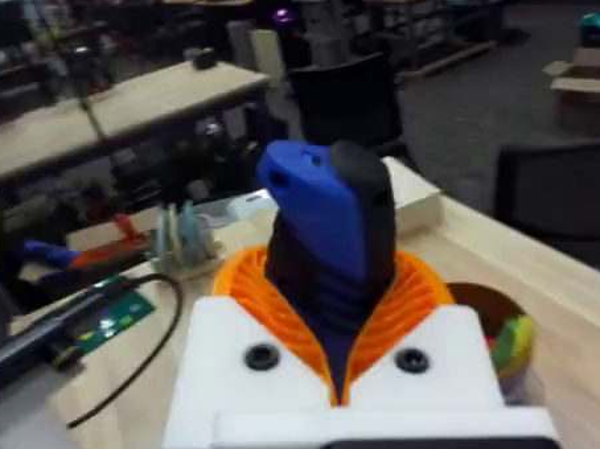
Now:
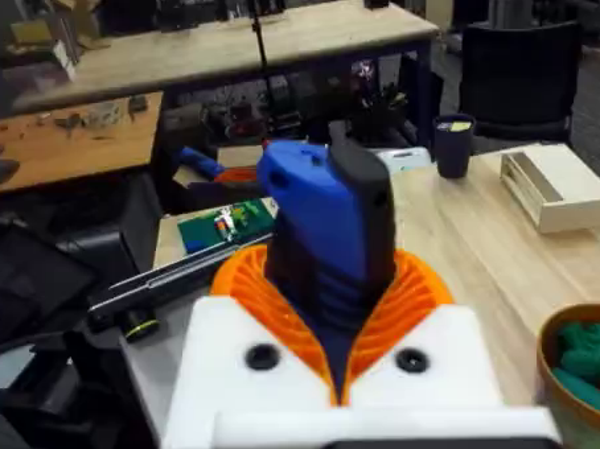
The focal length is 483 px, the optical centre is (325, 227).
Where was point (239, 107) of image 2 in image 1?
[91, 189]
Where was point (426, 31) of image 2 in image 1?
[257, 81]
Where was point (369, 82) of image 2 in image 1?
[218, 138]
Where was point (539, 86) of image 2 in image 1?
[369, 112]
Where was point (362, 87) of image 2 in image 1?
[213, 144]
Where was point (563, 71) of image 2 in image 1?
[385, 96]
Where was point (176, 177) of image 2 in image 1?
[22, 275]
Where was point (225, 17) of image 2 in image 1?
[52, 102]
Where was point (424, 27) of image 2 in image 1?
[255, 78]
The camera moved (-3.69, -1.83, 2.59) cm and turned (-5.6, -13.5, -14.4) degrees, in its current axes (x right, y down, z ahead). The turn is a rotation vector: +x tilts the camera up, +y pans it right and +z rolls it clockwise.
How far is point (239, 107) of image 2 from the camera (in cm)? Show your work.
Same point in image 1: (91, 189)
Lens distortion: small
Without the rotation = (91, 189) rotated by (5.6, 13.5, 14.4) degrees = (237, 106)
Disparity in x = 237 - 239 = -2 px, too small to triangulate
Estimated depth ≈ 322.3 cm
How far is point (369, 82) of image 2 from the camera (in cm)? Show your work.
Same point in image 1: (218, 138)
Lens distortion: small
Without the rotation = (218, 138) rotated by (5.6, 13.5, 14.4) degrees = (363, 81)
Disparity in x = 363 - 369 = -6 px, too small to triangulate
Estimated depth ≈ 322.0 cm
